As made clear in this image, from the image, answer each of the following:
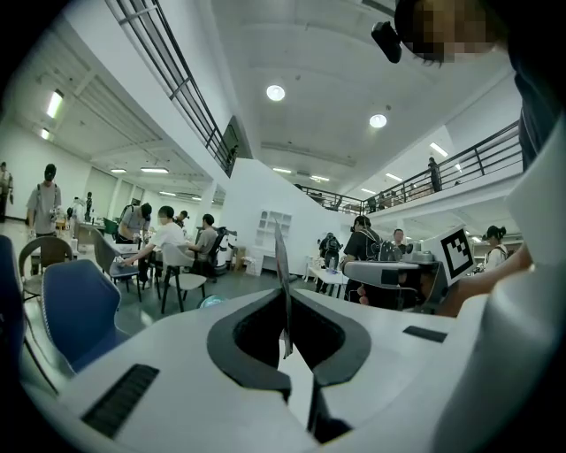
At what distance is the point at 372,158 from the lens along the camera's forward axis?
6125 mm

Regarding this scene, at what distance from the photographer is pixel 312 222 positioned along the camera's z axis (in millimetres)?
4692

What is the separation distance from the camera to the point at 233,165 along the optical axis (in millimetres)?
4939

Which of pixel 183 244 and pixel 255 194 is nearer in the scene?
pixel 183 244

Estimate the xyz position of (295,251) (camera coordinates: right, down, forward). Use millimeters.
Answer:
(396, 897, 4391)

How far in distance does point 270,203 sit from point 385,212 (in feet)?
14.556

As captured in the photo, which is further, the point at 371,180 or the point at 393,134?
the point at 371,180

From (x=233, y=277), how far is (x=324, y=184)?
9.457m

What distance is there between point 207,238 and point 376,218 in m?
6.168

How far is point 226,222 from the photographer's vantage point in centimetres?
436.7

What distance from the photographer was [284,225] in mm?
4448

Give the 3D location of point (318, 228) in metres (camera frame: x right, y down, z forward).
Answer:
(1.254, 0.141, 4.725)

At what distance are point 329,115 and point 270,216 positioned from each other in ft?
15.741

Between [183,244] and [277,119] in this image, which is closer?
[183,244]

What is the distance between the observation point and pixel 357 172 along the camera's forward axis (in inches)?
303.75

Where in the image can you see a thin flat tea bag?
[283,266]

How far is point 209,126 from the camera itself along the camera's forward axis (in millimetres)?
2765

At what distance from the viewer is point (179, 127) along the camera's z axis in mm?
1748
